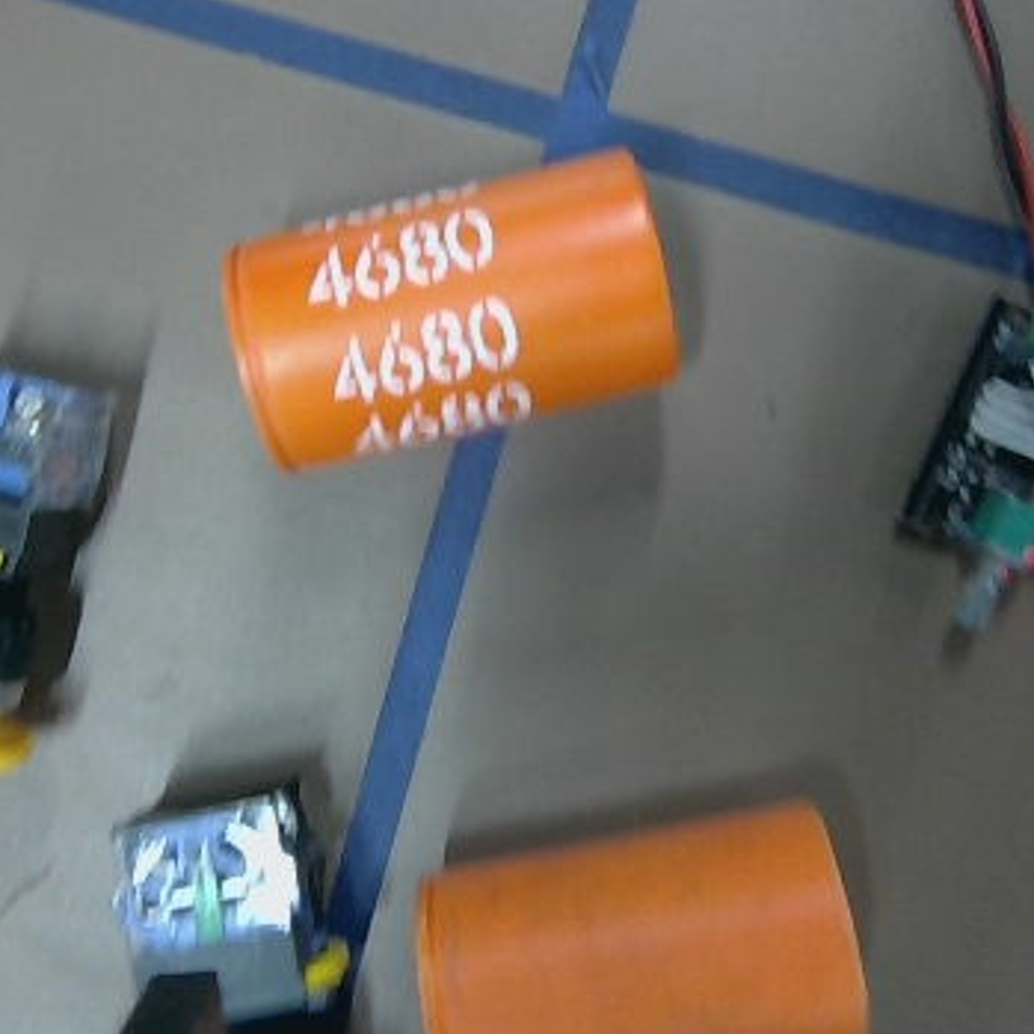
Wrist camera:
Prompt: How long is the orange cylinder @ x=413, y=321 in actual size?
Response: I'd guess 7.9 cm.

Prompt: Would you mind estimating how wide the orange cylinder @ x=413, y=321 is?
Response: roughly 4.5 cm

